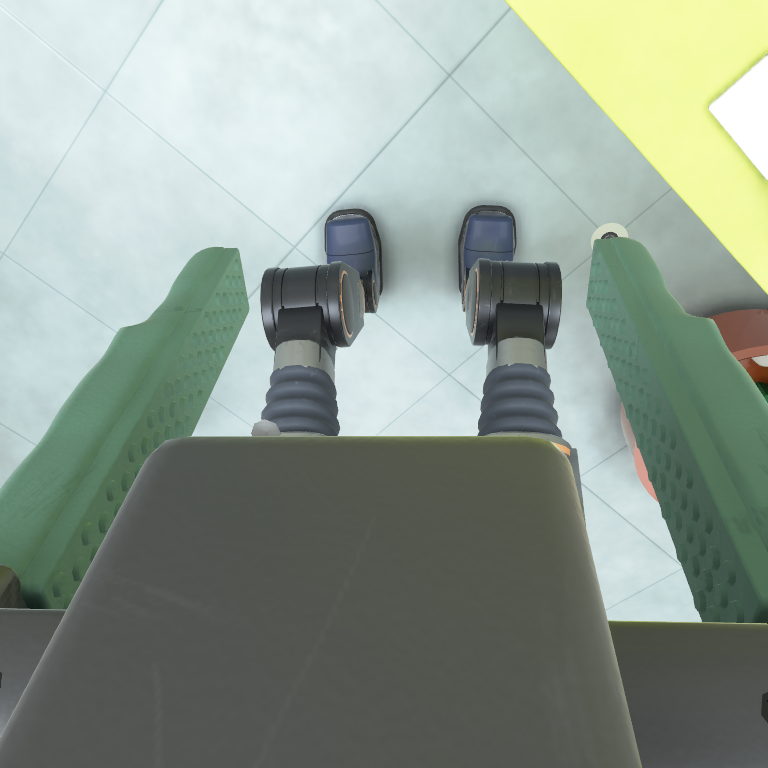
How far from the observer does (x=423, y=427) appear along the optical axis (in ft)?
5.22

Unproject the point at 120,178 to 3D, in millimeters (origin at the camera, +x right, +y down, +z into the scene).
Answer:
(-489, -381, 1308)

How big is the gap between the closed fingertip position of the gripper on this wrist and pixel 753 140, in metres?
0.45

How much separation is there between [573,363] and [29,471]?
144.3 centimetres

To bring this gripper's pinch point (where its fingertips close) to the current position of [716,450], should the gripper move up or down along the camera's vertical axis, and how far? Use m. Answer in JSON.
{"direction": "down", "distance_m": 0.035}

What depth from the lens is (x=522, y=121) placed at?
120.5 cm

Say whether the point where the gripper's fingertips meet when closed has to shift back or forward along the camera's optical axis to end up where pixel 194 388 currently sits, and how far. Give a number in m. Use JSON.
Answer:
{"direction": "back", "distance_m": 0.032}

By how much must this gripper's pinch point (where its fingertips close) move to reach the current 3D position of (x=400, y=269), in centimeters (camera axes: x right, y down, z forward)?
(2.5, -19.8, 120.9)

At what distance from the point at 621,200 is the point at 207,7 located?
0.78 meters

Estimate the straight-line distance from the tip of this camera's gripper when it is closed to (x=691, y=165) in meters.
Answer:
0.43

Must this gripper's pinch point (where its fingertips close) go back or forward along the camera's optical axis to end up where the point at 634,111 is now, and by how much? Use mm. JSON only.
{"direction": "forward", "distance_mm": 332}

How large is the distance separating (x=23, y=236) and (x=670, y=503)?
1.52 m

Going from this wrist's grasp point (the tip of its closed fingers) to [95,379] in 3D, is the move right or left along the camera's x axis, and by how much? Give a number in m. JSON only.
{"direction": "left", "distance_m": 0.056}

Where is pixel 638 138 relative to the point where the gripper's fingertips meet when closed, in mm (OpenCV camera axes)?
(177, -152, 342)

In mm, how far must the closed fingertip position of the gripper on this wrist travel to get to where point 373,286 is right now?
1117

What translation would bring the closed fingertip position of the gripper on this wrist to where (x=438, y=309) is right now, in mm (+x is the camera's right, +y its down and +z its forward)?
(103, -124, 1253)

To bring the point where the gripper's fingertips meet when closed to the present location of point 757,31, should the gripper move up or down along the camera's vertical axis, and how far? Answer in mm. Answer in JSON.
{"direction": "up", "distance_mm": 207}

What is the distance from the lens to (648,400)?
0.378 ft

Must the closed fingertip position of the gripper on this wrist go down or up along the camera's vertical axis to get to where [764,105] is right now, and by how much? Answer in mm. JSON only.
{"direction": "up", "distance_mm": 167}

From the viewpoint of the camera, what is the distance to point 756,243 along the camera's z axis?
1.796ft
